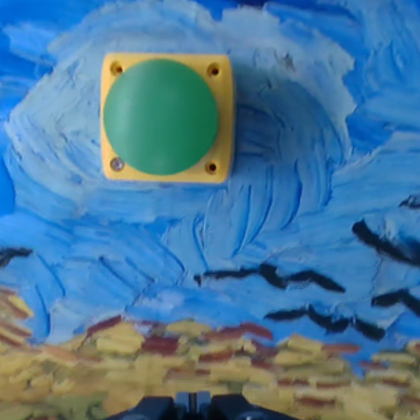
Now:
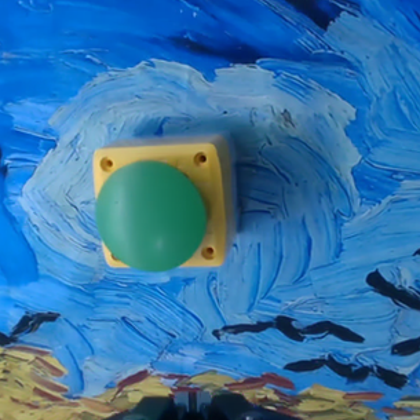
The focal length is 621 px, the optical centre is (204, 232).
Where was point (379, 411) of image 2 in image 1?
[356, 364]
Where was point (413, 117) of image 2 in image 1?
[407, 71]
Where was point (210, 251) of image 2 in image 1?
[212, 167]
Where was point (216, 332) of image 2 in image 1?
[198, 277]
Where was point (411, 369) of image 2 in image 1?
[389, 322]
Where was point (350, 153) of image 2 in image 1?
[346, 102]
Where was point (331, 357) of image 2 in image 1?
[311, 307]
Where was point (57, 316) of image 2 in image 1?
[30, 252]
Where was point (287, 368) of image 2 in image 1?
[266, 317]
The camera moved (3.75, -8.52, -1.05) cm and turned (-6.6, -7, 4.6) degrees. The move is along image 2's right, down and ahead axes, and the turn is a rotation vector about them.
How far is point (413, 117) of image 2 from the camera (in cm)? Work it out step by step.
Match in image 1: (407, 71)
Lens distortion: small
With the camera's turn undone = (407, 71) rotated by (6.6, 7, -4.6) degrees = (487, -39)
Shift in y = -39 - 117 = -156 px
Pixels from centre = -39 - 232 = -271 px
Depth = (focal length · move down - pixels from centre · move ahead) / shift = (621 · (-8.52) - (-271) · (-1.05)) / (-156) = (-5290.92 - 284.55) / (-156) = -5575.47 / (-156) = 35.7 cm
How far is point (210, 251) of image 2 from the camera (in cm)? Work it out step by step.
Match in image 1: (212, 167)
Lens distortion: small
With the camera's turn undone = (212, 167) rotated by (6.6, 7, -4.6) degrees = (281, 89)
Shift in y = 89 - 251 = -162 px
Pixels from centre = 89 - 232 = -143 px
Depth = (focal length · move down - pixels from centre · move ahead) / shift = (621 · (-8.52) - (-143) · (-1.05)) / (-162) = (-5290.92 - 150.15) / (-162) = -5441.07 / (-162) = 33.6 cm
